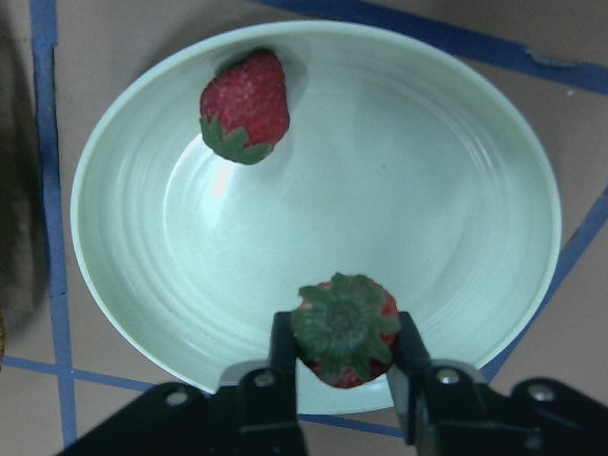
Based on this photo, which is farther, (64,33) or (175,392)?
(64,33)

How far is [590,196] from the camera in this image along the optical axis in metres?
0.204

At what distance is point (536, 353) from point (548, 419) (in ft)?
0.605

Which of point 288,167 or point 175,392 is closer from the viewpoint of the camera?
point 175,392

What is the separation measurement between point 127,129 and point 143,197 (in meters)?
0.034

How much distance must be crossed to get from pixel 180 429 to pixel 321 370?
0.041m

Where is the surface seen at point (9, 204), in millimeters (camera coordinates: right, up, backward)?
(-134, 11, -222)

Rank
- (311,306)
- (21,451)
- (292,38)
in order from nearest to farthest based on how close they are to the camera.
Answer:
(311,306) → (292,38) → (21,451)

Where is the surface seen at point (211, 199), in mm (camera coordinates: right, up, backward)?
(-39, 12, -205)

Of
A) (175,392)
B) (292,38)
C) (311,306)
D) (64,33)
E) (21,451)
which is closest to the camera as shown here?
(175,392)

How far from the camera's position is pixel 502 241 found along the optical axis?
20.4 centimetres

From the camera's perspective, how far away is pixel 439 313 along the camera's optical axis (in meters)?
0.232

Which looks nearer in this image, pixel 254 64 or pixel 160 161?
pixel 254 64

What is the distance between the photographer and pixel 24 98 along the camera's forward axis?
0.193m

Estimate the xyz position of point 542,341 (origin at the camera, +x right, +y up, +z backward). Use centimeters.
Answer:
(12.5, -5.9, -25.4)

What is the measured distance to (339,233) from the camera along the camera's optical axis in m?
0.213

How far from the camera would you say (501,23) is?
16.7 centimetres

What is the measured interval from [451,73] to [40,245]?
0.201 metres

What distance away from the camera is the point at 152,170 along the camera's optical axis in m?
0.193

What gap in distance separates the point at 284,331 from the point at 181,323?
11.5 centimetres

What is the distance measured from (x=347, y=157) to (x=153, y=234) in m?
0.091

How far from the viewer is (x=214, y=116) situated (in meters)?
0.161

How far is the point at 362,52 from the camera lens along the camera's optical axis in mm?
159
